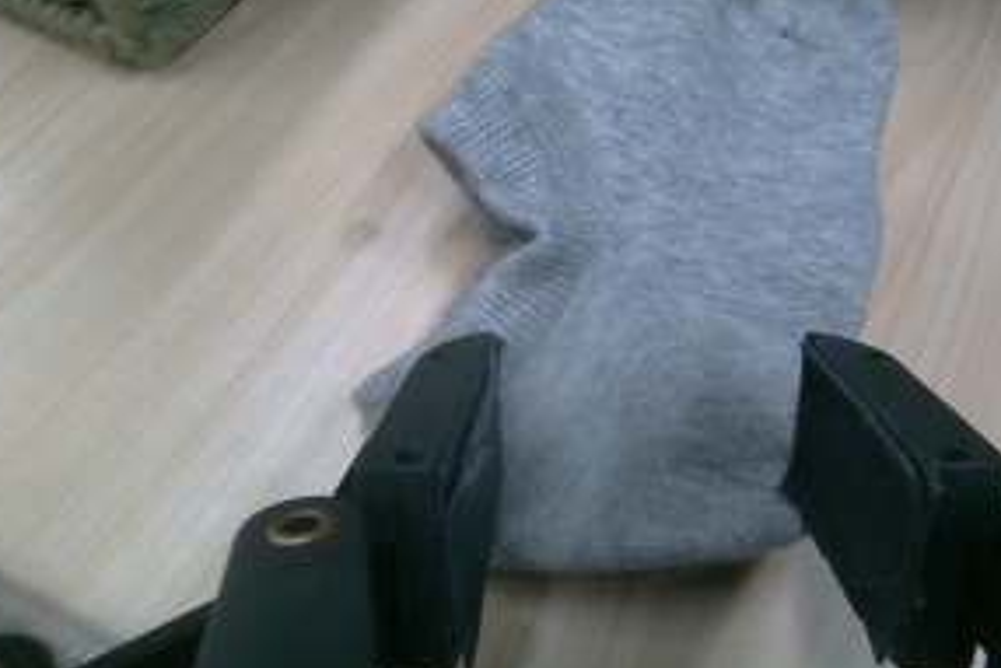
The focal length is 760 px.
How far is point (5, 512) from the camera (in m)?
0.100
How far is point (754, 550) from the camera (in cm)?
10.0
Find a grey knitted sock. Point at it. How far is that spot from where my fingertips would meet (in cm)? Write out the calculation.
Where the fingertips would meet: pixel (643, 396), depth ≈ 11.4 cm
Grey knitted sock: pixel (652, 134), depth ≈ 12.4 cm
Ahead = object depth − fingertip depth = 12.4 − 11.4 = 1.0 cm
Right of the fingertips ≈ 0.2 cm
Down from the fingertips ≈ -4.2 cm
Distance = √(ahead² + right² + down²) = √(1.0² + 0.2² + (-4.2)²) = 4.3 cm
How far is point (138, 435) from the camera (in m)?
0.107
